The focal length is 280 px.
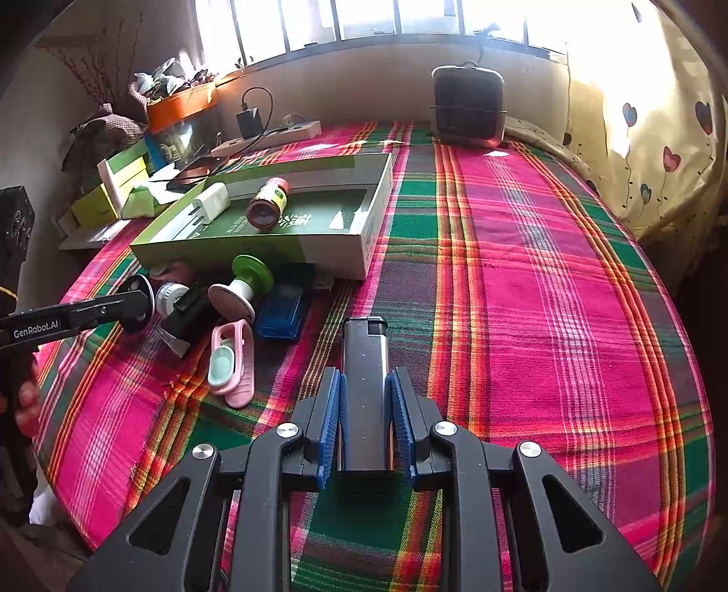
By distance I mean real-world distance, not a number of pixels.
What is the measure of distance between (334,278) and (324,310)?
2.6 centimetres

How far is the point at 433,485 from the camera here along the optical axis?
0.07 meters

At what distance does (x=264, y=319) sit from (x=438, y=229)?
14.6cm

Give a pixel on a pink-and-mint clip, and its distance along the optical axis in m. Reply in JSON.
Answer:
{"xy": [229, 362], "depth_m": 0.121}

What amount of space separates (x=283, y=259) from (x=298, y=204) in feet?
0.37

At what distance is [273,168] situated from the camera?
0.913 ft

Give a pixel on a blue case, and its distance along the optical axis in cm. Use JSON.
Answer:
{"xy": [281, 309], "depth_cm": 15.2}

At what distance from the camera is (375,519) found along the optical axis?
88mm

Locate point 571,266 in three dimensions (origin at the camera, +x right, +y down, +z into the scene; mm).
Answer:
(158, -30, 166)

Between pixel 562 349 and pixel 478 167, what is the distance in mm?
266

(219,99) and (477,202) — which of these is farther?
(219,99)

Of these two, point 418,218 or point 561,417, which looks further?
point 418,218

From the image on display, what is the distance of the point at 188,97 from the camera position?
0.46m

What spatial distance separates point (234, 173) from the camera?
0.950ft

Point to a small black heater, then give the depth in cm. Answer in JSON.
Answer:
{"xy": [469, 107], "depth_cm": 31.7}

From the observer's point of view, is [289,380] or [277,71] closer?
[289,380]

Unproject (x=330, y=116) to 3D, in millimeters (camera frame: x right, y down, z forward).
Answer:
(-78, -460, 567)

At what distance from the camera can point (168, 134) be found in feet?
1.67

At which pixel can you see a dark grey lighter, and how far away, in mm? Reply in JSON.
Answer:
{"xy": [364, 345], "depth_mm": 131}

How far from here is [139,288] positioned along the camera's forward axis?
0.549 ft

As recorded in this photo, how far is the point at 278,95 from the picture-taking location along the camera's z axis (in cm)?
54.8
